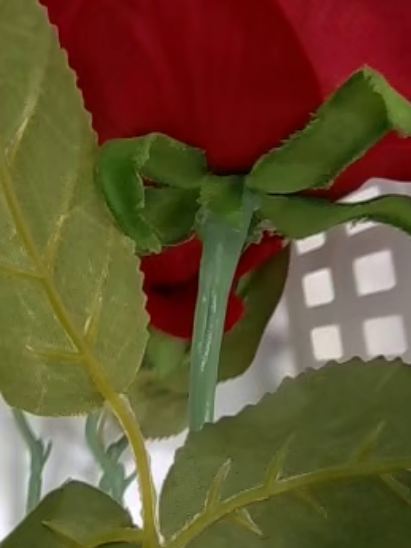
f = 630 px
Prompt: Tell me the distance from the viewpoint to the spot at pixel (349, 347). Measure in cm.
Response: about 26.8 cm

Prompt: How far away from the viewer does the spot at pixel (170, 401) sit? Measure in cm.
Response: about 25.0 cm

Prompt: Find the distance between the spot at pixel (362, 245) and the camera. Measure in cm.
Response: about 25.7 cm

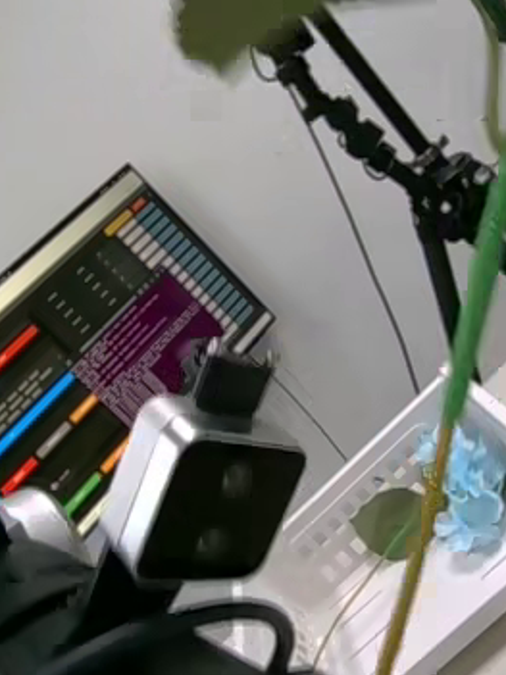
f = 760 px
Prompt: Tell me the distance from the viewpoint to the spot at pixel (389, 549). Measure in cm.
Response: about 87.0 cm

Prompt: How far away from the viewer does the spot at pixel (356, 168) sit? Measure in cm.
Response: about 235.0 cm

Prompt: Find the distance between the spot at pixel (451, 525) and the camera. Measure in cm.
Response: about 76.6 cm

